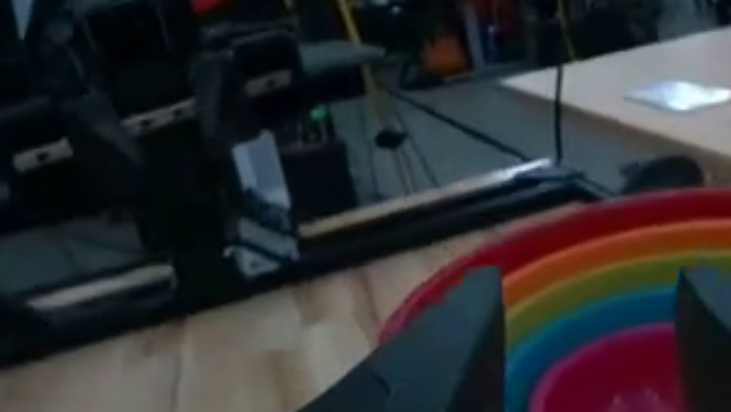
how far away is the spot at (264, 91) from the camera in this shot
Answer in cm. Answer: 54.6
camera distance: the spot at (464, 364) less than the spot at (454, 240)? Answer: yes
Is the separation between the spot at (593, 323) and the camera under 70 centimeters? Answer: yes
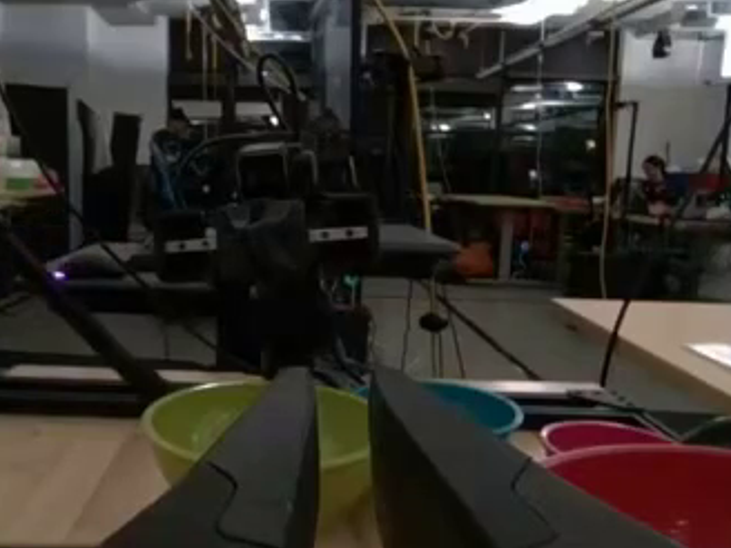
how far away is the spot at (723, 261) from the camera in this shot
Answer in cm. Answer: 476.4
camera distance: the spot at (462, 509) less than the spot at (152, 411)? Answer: yes
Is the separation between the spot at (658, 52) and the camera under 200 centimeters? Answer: no
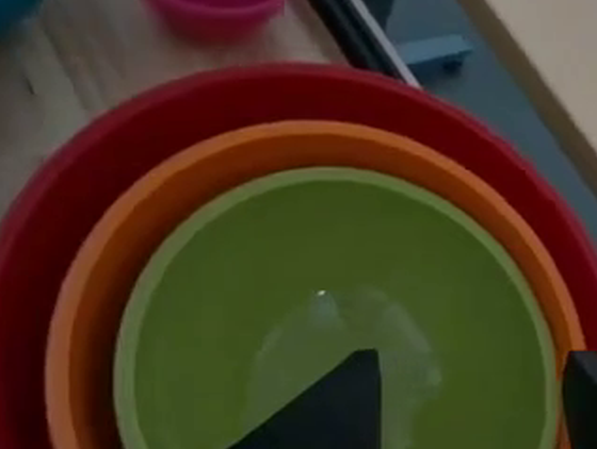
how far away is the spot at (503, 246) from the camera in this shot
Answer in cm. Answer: 28.7
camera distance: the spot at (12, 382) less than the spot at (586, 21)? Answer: yes
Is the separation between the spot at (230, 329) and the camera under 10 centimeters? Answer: no
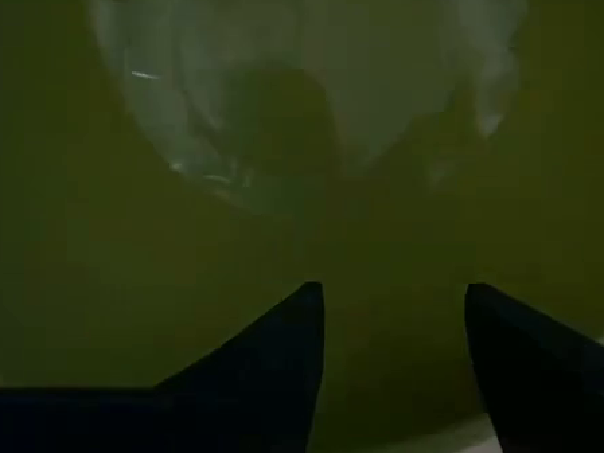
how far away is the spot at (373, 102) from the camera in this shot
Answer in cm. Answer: 15.8
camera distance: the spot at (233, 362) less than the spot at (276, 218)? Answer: yes
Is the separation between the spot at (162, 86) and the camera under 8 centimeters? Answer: no
